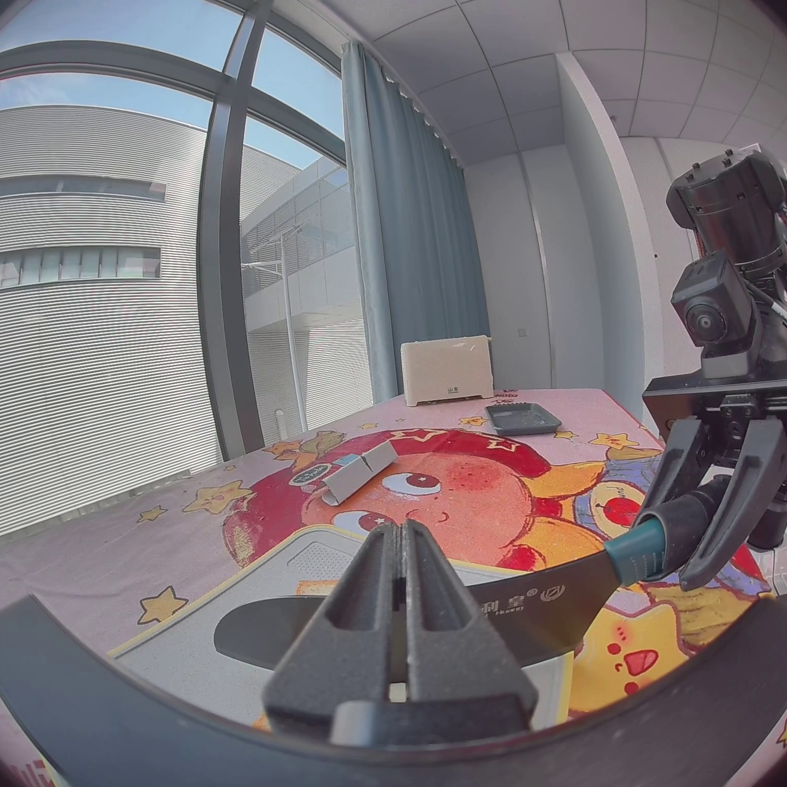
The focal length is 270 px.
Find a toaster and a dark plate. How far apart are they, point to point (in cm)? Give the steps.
Toaster: pixel (448, 369), depth ≈ 66.7 cm
Dark plate: pixel (523, 418), depth ≈ 44.2 cm
Difference across the image ≈ 13.7 cm
Depth difference = 66.7 − 44.2 = 22.5 cm
Straight-line distance = √(difference across the image² + depth difference²) = √(13.7² + 22.5²) = 26.3 cm
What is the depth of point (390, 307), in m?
1.08
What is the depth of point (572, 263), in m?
2.35
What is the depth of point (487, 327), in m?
2.88
